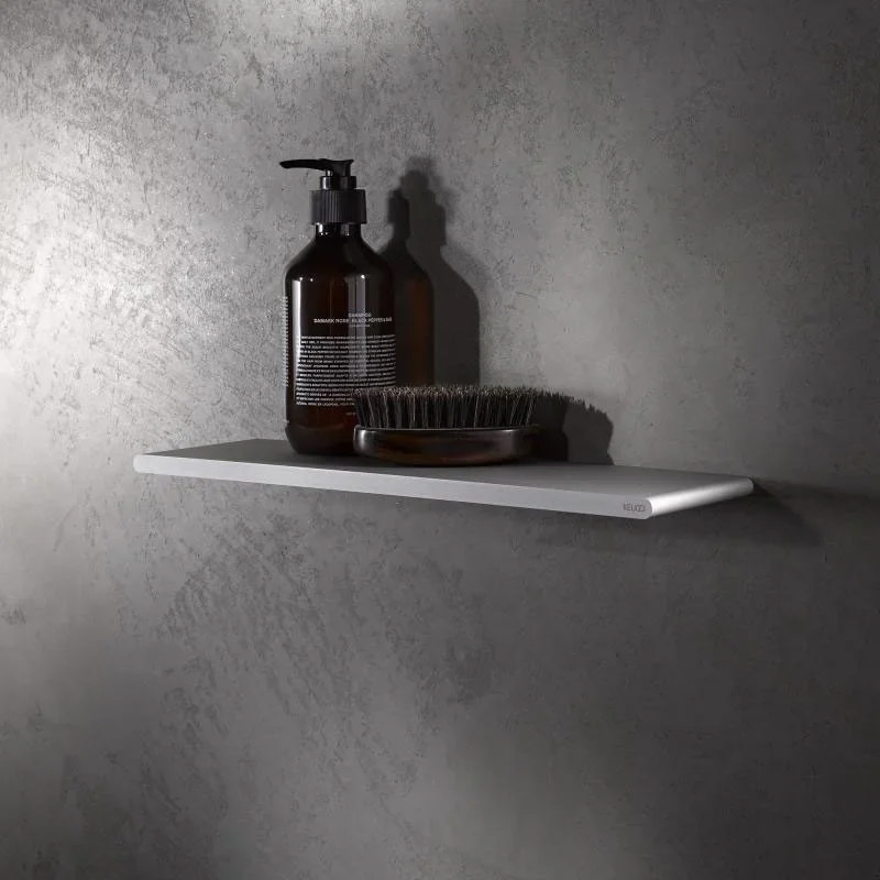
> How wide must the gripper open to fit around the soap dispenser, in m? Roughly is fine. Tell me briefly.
The soap dispenser: about 0.07 meters.
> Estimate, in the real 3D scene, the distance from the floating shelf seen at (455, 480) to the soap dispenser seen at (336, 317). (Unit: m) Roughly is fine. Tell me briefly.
Roughly 0.17 meters.
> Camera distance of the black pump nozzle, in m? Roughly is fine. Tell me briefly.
Maybe 1.20 meters.
